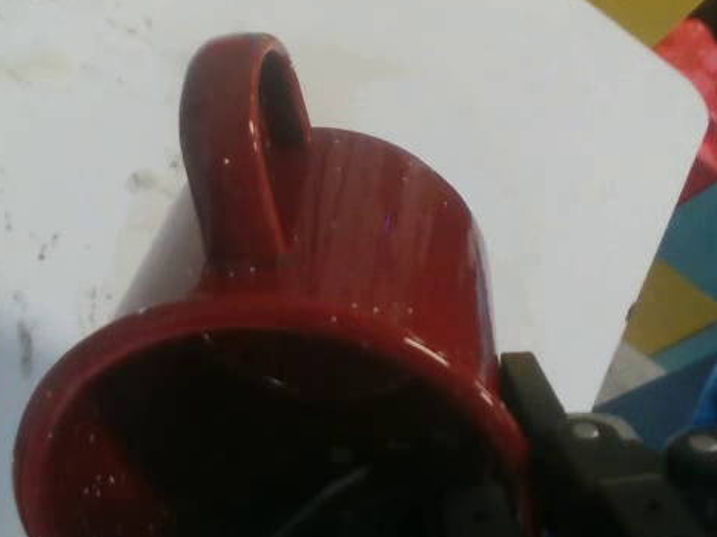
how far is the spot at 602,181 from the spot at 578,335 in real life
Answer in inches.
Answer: My estimate is 4 in.
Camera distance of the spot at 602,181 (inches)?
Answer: I'd say 22 in.
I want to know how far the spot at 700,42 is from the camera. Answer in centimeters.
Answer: About 105 cm from the camera.
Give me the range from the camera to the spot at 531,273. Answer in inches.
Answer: Roughly 19 in from the viewpoint.
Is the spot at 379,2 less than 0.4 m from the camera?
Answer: no
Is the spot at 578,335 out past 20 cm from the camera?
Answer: yes
